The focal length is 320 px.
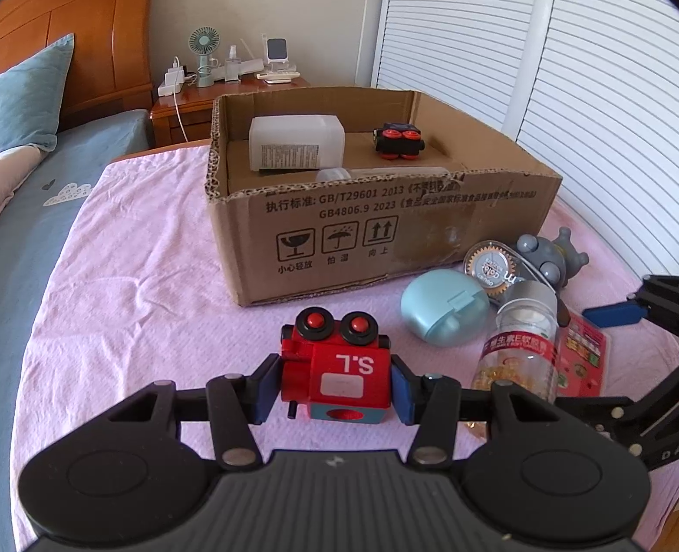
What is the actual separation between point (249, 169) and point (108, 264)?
151 mm

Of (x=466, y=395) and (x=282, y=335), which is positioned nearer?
(x=466, y=395)

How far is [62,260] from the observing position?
0.653ft

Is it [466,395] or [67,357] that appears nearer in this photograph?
[466,395]

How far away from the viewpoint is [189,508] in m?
0.04

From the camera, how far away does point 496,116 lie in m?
0.65

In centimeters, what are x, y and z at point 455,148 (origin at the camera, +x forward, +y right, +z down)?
(32.5, 12.9, -14.2)

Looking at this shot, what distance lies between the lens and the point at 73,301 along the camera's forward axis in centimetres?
17.3

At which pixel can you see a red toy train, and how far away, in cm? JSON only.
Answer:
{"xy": [338, 366], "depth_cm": 13.2}

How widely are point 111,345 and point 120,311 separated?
0.03m

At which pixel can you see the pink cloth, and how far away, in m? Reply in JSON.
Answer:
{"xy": [143, 276], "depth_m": 0.196}

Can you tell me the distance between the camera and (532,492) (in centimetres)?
4.2

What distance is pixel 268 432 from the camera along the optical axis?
138mm

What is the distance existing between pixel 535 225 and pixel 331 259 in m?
0.17

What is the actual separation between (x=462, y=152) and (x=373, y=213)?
0.21m

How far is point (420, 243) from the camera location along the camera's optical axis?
19.7 centimetres

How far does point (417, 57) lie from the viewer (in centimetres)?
85.5

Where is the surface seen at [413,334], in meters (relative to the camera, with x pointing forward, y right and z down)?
(0.185, 0.044, 0.034)

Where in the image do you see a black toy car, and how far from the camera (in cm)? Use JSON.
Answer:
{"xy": [398, 140], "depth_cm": 30.6}

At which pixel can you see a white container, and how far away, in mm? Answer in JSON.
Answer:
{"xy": [294, 143], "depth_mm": 257}

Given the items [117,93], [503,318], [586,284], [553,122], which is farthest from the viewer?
[117,93]
